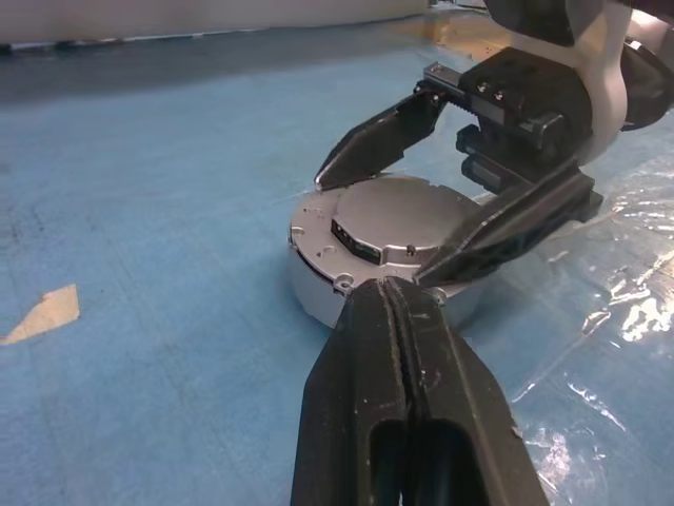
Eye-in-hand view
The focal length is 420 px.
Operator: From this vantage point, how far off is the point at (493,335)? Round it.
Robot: Seen from the camera, the point at (493,335) lies at a depth of 8 in.
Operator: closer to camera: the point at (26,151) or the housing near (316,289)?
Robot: Between the point at (26,151) and the housing near (316,289), the one more in the foreground is the housing near (316,289).
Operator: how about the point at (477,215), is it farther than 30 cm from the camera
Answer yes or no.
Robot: No
